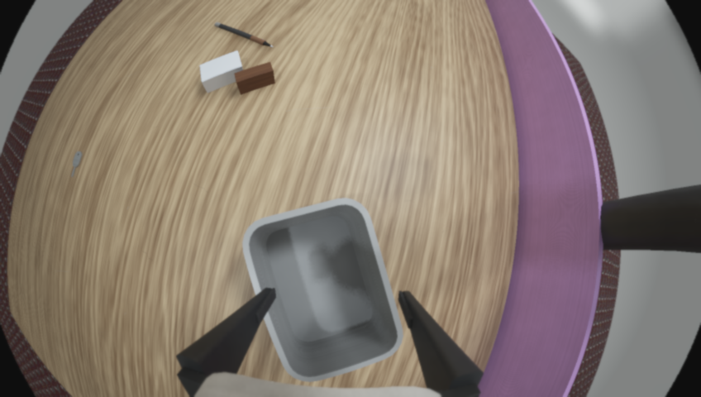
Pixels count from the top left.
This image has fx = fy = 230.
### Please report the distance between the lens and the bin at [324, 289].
0.238 m

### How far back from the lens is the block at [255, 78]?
0.249 m

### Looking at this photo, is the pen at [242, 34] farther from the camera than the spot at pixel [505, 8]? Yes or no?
no

